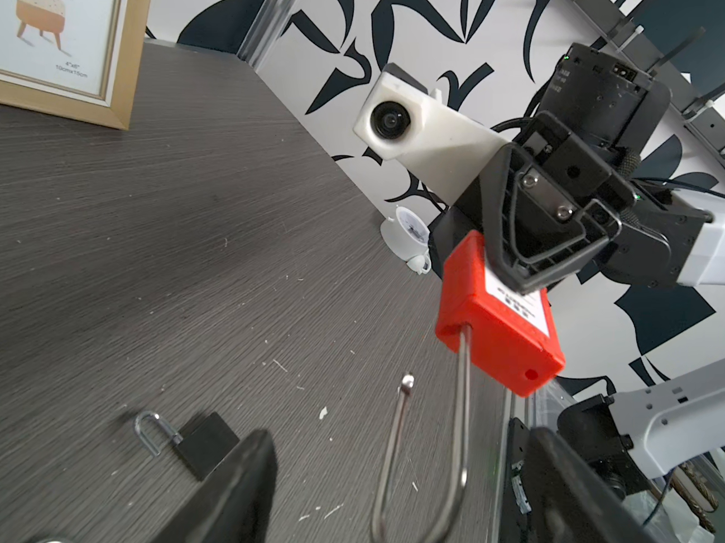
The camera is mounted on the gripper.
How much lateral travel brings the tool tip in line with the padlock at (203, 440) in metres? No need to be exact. left: 0.13
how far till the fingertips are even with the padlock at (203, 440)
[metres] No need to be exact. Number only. 0.11
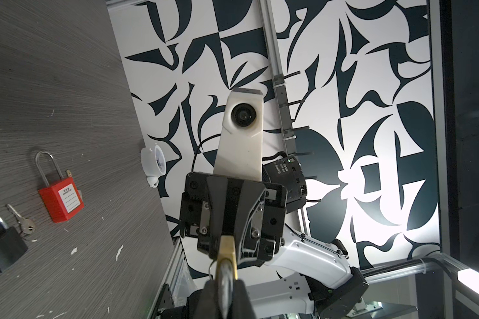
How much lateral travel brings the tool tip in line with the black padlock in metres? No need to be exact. left: 0.21
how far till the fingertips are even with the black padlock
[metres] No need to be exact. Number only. 0.10
